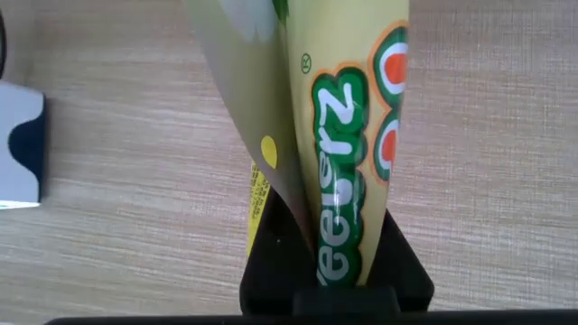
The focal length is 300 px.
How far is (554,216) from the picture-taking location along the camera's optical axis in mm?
214

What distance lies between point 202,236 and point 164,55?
176mm

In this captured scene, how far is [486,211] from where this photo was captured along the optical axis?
0.221 m

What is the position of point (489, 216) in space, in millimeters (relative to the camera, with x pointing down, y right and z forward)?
(42, 151, 220)

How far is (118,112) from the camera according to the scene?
11.01 inches

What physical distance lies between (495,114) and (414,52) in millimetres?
80

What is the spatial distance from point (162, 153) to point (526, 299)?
30.9 centimetres

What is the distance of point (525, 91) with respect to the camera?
230mm

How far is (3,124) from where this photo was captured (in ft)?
0.796

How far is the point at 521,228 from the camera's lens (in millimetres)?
215

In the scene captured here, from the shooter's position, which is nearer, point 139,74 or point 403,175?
point 403,175

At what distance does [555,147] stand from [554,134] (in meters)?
0.011

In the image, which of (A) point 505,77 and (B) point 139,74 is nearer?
(A) point 505,77

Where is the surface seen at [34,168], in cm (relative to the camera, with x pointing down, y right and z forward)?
(0.7, -23.0, 26.4)

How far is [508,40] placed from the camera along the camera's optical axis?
238mm

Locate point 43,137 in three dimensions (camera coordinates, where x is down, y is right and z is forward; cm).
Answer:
(-2.2, -23.2, 27.6)

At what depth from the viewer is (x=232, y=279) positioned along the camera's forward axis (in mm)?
241

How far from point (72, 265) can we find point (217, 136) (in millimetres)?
177

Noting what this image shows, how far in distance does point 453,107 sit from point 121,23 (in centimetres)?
32.3

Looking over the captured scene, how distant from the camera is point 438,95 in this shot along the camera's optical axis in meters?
0.239
